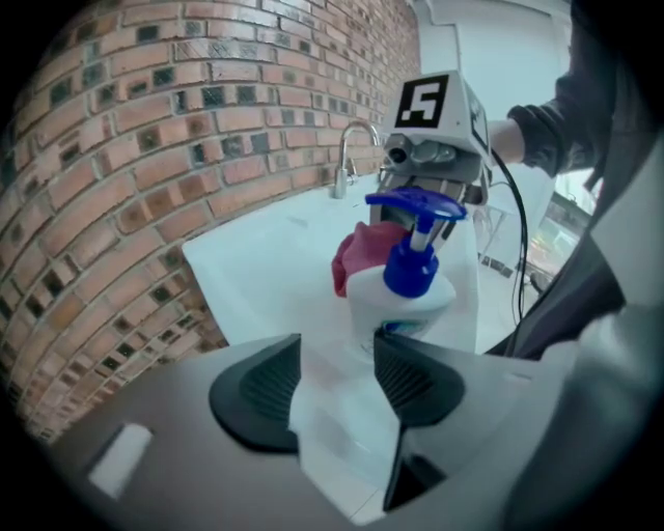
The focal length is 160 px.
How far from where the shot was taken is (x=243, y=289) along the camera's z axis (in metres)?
0.247

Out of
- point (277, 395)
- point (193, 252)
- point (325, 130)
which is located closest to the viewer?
point (277, 395)

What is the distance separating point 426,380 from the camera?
4.7 centimetres

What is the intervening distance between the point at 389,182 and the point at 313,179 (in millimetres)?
420

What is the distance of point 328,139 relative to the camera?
47.0 cm

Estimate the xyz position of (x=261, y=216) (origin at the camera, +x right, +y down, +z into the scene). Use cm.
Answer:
(-19.1, -12.4, 39.1)

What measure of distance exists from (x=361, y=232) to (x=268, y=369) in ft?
0.380

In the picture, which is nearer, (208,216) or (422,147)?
(422,147)

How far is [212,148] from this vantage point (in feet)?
0.782

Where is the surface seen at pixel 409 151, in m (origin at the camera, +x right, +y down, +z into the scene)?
(0.071, -0.103, 0.119)

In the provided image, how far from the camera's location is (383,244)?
0.123 meters

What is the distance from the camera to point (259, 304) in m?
0.228

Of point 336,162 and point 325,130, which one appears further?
point 336,162

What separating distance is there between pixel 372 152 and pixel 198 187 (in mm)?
803

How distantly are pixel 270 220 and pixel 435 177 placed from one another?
0.384 meters

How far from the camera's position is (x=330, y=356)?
0.589 ft

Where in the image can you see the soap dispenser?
[410,296]

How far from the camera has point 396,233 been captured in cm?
12.6
